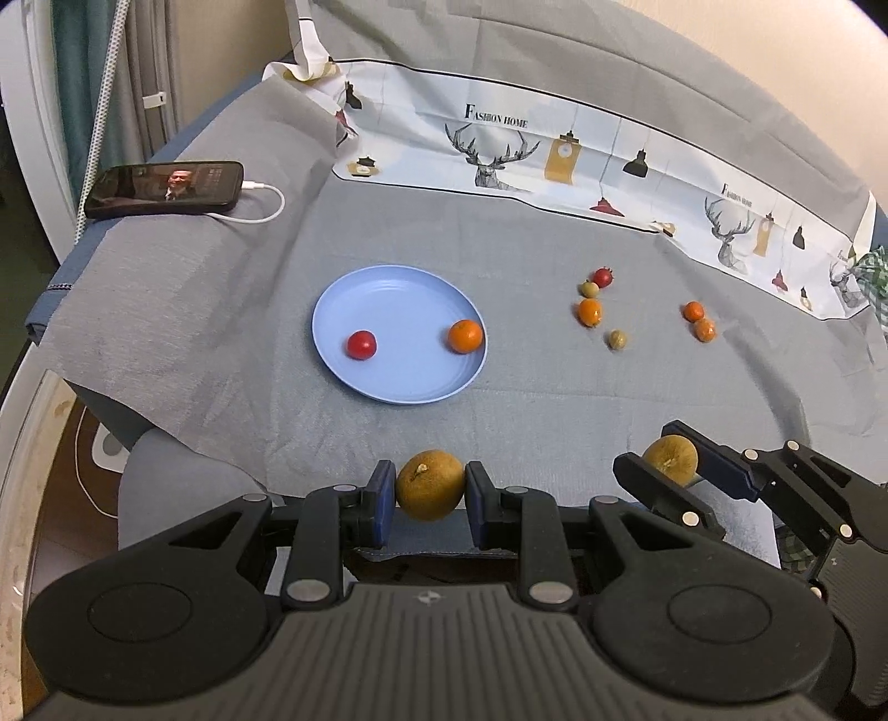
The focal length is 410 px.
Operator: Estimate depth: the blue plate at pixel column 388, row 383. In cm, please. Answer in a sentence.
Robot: The distance from the camera to the blue plate at pixel column 388, row 383 is 42.6cm.
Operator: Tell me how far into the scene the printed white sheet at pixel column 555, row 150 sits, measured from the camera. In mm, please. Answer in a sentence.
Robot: Along the camera's viewing axis, the printed white sheet at pixel column 555, row 150 is 705mm out.
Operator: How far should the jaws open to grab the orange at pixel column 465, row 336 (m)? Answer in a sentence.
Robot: Side to side, the width of the orange at pixel column 465, row 336 is about 0.041m.
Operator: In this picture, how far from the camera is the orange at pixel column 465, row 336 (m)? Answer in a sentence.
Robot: From the lens, the orange at pixel column 465, row 336 is about 0.452m away.
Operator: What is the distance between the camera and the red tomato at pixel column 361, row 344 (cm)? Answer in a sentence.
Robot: In this image, the depth of the red tomato at pixel column 361, row 344 is roughly 42.2cm.
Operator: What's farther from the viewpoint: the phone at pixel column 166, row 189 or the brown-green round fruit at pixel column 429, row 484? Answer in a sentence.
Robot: Of the phone at pixel column 166, row 189 and the brown-green round fruit at pixel column 429, row 484, the camera is farther from the phone.
